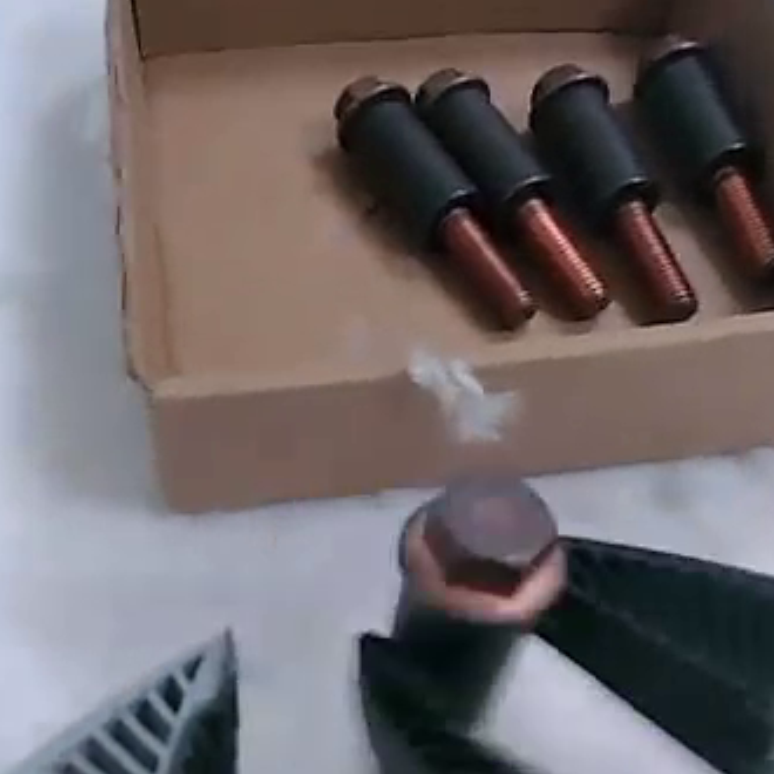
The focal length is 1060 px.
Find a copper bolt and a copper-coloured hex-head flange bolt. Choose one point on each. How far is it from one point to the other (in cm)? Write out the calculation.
Copper bolt: at (470, 249), depth ~ 22.8 cm
Copper-coloured hex-head flange bolt: at (406, 167), depth ~ 23.6 cm
Offset in the image plane ~ 2.4 cm
Depth offset = 23.6 - 22.8 = 0.8 cm
Total distance = sqrt(offset in the image plane**2 + depth offset**2) = sqrt(2.4**2 + 0.8**2) = 2.5 cm
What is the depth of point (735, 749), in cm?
11.5
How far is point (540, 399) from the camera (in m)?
0.188
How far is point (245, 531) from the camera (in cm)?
20.3
